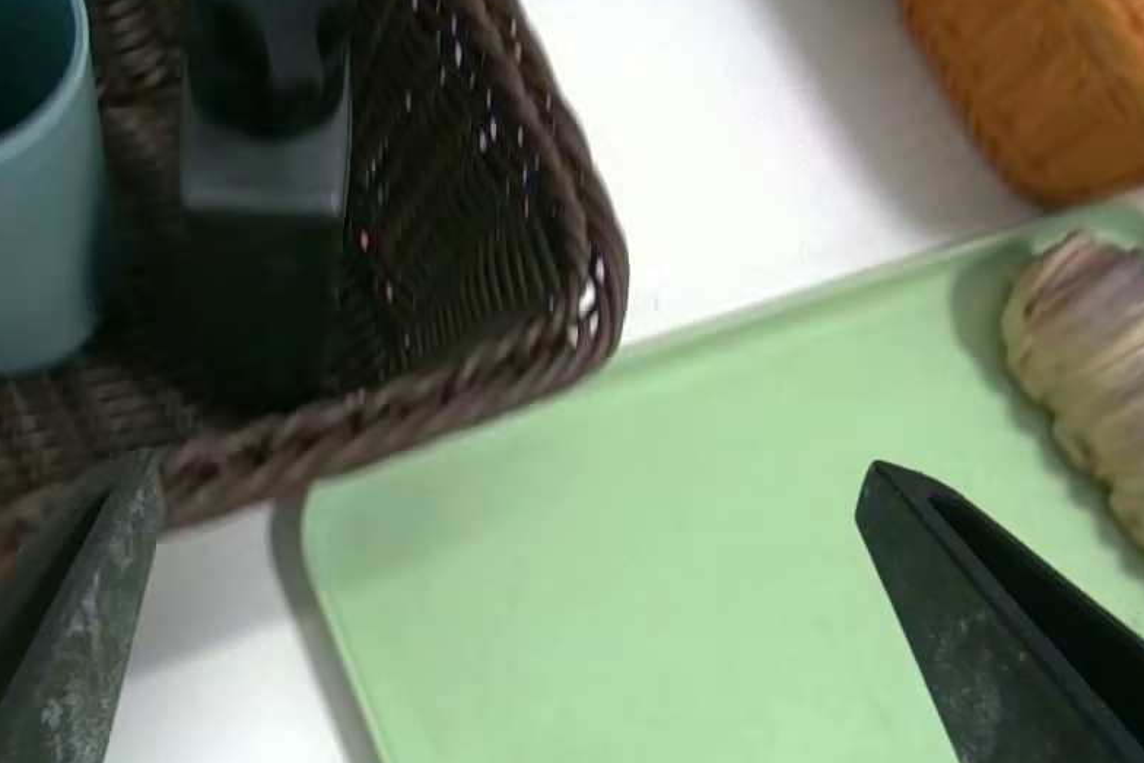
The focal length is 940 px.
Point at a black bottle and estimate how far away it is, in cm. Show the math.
Position in the image: (264, 156)
Opposite edges: (181, 196), (344, 198)
Size in the image = sqrt((344 - 181)^2 + (198 - 196)^2) = 163 px
Actual size: about 3.3 cm
Depth = focal length * actual size / size in the image = 940 * 3.3 / 163 = 19.0 cm
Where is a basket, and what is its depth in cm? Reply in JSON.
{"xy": [536, 263], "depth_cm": 22.8}
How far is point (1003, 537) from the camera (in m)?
0.10
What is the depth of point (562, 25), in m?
0.38
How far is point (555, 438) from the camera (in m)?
0.32
